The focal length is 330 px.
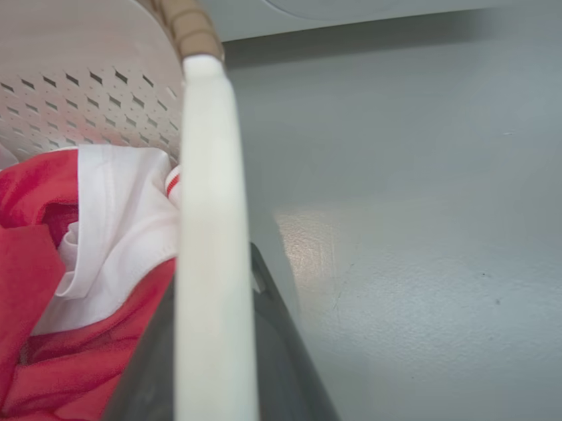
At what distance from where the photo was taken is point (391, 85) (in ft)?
0.75

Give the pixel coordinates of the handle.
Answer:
[210,244]

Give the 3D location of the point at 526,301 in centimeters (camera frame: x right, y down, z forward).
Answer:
(12.8, 4.8, 18.3)

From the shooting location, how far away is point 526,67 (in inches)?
8.72

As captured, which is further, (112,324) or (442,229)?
(442,229)

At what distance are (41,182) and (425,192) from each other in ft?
0.70

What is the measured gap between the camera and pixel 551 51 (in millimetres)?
223

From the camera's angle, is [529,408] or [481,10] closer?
[529,408]

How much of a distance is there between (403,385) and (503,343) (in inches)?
2.18

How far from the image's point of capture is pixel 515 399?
168mm

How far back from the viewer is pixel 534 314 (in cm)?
18.1

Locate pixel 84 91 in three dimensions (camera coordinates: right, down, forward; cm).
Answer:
(-9.4, -5.7, 15.2)

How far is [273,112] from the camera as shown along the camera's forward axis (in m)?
0.23

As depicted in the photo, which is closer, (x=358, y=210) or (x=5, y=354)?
(x=5, y=354)

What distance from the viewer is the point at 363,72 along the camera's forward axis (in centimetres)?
23.5

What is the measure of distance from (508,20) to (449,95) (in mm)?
63

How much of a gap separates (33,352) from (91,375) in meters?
0.03

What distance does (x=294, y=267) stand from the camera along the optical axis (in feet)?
0.66
